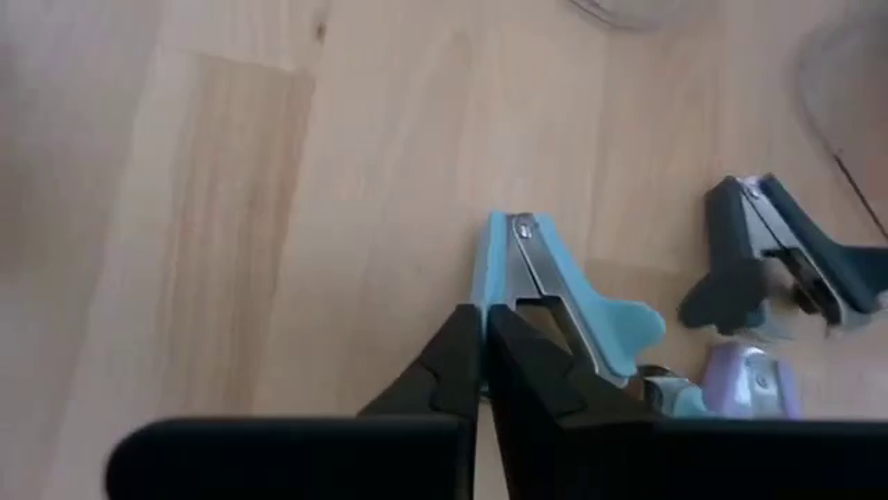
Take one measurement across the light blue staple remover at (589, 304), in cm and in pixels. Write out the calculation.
Physical size: about 6.1 cm
Edges: (478, 251), (661, 338)
Size in the image = sqrt((661 - 478)^2 + (338 - 251)^2) = 203 px
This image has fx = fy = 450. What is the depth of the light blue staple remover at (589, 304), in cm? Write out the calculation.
Depth = focal length * physical size / size in the image = 450 * 6.1 / 203 = 13.5 cm
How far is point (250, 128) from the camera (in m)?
0.134
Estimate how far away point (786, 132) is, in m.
0.169
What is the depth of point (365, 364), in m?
0.132
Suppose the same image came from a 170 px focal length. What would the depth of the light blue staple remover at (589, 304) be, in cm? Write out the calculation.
Depth = focal length * physical size / size in the image = 170 * 6.1 / 203 = 5.1 cm
